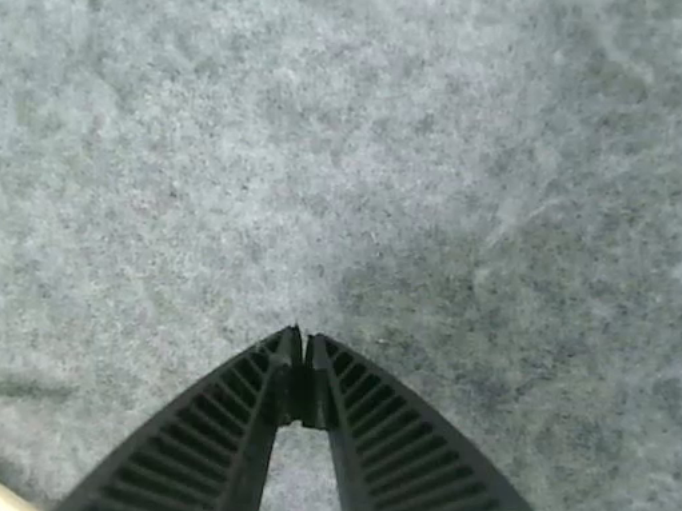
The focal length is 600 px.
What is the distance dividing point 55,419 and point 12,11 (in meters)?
0.110

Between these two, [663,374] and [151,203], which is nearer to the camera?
[663,374]

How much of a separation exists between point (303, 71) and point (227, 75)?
0.020 metres

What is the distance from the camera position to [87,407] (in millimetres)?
150

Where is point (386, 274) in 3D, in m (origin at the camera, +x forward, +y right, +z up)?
(0.145, 0.011, -0.005)

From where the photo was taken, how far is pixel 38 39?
163 millimetres

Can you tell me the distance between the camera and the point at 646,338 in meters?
0.135

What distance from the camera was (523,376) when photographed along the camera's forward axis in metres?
0.138

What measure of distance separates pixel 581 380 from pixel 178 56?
12.8 centimetres

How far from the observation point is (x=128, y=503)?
83mm

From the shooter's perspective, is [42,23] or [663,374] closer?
[663,374]

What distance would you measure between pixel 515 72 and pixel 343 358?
82mm

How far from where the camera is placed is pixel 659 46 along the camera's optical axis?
14.1 cm

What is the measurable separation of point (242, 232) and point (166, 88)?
0.143 ft

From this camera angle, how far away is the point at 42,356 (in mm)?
154

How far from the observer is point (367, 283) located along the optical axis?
145mm

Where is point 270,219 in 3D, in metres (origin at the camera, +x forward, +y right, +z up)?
(0.150, -0.018, 0.009)

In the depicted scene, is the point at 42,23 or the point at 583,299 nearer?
the point at 583,299

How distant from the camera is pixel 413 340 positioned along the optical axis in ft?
0.467

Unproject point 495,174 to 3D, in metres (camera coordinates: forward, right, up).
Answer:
(0.144, 0.037, 0.020)

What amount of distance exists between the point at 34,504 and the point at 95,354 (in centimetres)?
3.9
